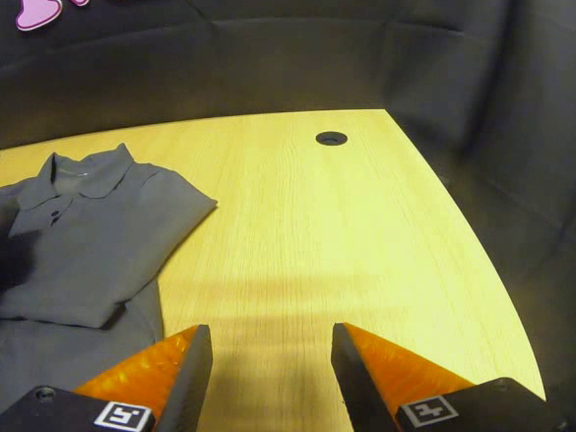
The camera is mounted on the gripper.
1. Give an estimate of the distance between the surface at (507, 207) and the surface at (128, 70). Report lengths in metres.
0.765 m
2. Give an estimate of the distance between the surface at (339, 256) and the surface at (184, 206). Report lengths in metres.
0.200 m
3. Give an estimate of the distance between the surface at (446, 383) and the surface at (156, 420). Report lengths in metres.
0.094 m
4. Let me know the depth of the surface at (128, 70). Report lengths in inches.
18.8 in
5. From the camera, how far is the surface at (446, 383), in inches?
3.3 in
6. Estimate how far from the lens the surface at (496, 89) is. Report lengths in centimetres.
46.0 cm
